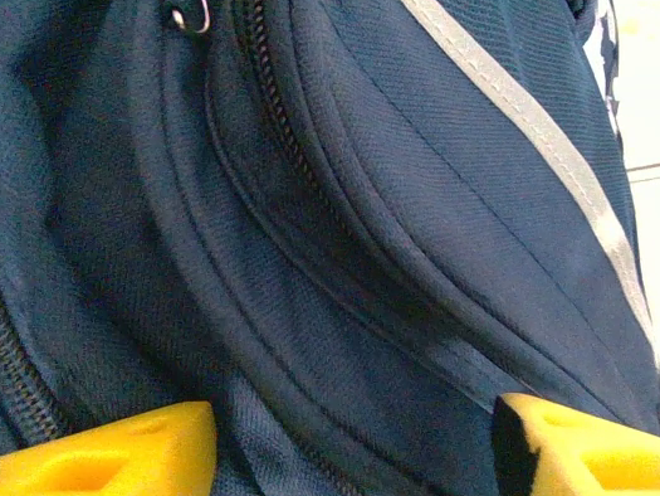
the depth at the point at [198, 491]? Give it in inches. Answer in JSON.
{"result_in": 3.2}
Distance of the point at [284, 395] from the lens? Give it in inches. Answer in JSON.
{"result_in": 3.3}
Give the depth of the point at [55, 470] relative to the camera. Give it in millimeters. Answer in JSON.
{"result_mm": 71}
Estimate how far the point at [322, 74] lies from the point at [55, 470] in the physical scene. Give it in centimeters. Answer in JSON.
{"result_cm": 6.9}
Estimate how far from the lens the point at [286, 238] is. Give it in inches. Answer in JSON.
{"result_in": 3.3}
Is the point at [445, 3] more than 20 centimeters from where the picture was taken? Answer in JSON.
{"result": false}
